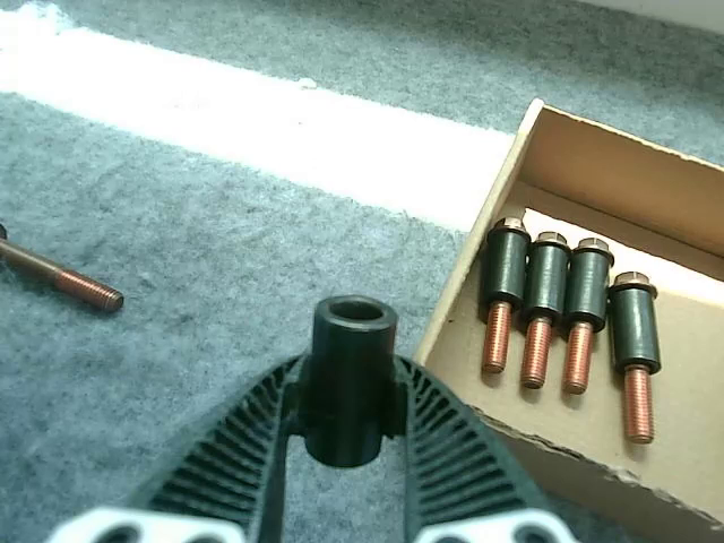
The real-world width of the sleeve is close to 0.02 m.
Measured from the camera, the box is 0.25 m away.
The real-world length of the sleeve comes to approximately 0.04 m.
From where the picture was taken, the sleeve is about 0.11 m away.
